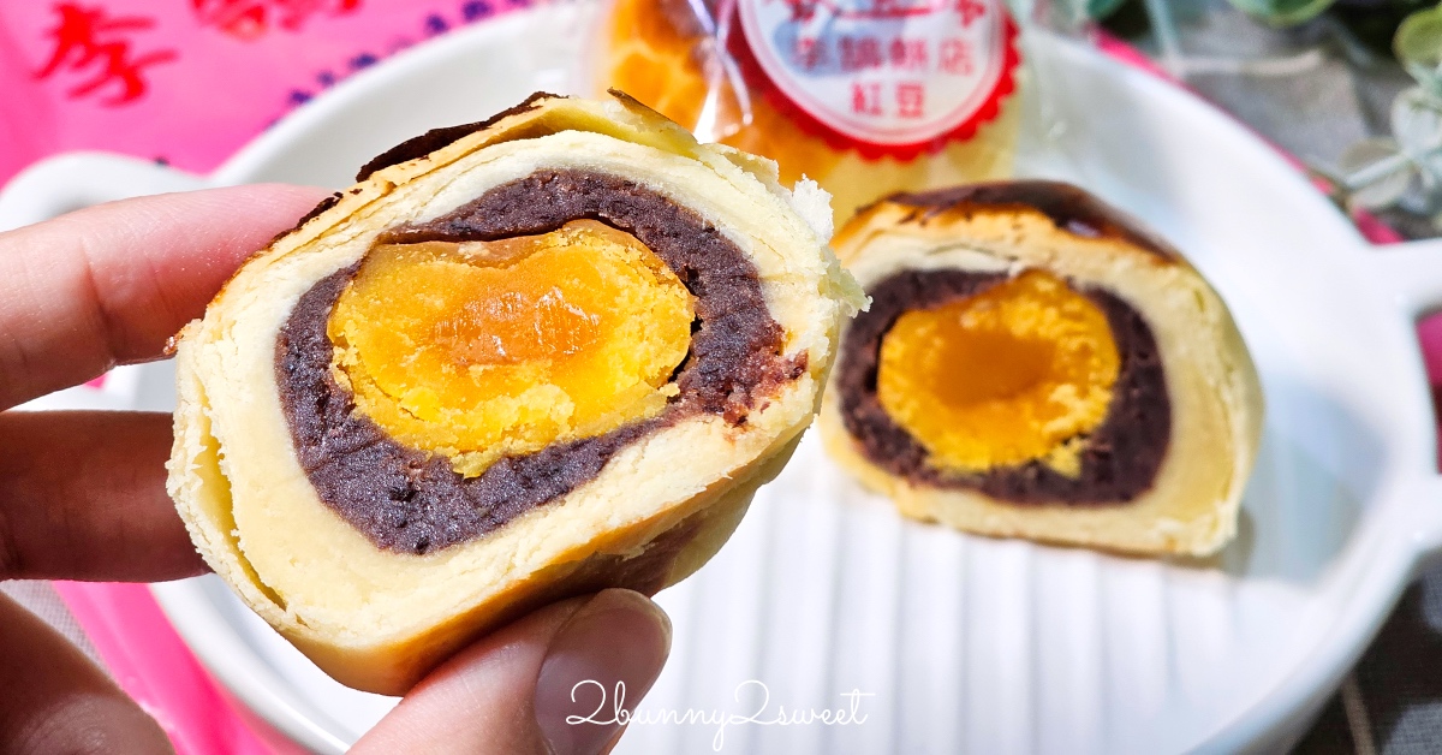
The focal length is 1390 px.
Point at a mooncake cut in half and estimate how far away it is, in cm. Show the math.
Position in the image: (504, 381)
Edge pixels: (197, 544), (827, 208)
Size in pixels = √((827 − 197)² + (544 − 208)²) = 714 px
Physical size ≈ 5.8 cm
Distance = focal length × physical size / size in pixels = 1390 × 5.8 / 714 = 11.3 cm
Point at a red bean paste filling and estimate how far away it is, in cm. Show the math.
Position in the image: (548, 474)
Edge pixels: (302, 465), (751, 266)
Size in pixels = √((751 − 302)² + (465 − 266)²) = 491 px
Physical size ≈ 4.0 cm
Distance = focal length × physical size / size in pixels = 1390 × 4.0 / 491 = 11.3 cm
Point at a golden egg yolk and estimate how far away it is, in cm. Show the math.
Position in the image: (510, 339)
Edge pixels: (337, 357), (691, 319)
Size in pixels = √((691 − 337)² + (357 − 319)²) = 356 px
Physical size ≈ 2.9 cm
Distance = focal length × physical size / size in pixels = 1390 × 2.9 / 356 = 11.3 cm
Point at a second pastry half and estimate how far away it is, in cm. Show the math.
Position in the image: (1041, 372)
Edge pixels: (838, 250), (1245, 475)
Size in pixels = √((1245 − 838)² + (475 − 250)²) = 465 px
Physical size ≈ 5.7 cm
Distance = focal length × physical size / size in pixels = 1390 × 5.7 / 465 = 17.0 cm
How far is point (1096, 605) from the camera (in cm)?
16.6
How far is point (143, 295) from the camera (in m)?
0.144
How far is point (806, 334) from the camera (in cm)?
11.3
